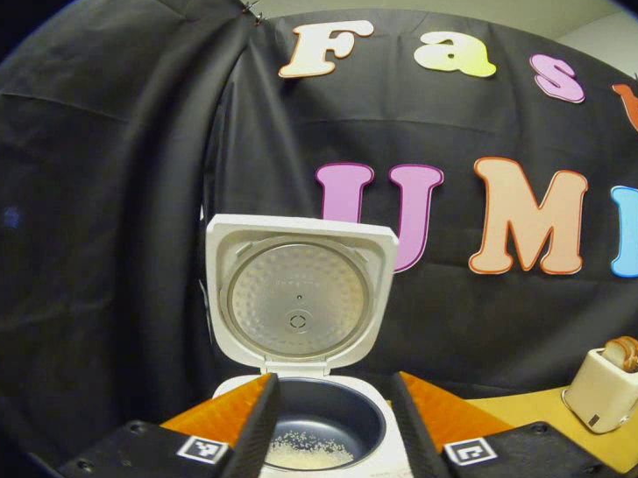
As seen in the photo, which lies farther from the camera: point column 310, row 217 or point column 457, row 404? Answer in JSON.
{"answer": "point column 310, row 217"}
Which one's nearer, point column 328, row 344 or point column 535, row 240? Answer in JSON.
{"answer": "point column 328, row 344"}
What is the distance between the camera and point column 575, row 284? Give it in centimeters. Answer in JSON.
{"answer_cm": 46.3}
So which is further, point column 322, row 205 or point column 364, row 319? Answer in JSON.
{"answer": "point column 322, row 205"}
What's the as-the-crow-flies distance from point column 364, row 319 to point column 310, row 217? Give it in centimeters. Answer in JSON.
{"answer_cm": 37.0}
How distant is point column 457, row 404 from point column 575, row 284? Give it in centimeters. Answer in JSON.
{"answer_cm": 68.0}
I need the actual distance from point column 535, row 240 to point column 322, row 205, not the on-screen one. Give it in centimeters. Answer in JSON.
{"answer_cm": 51.5}
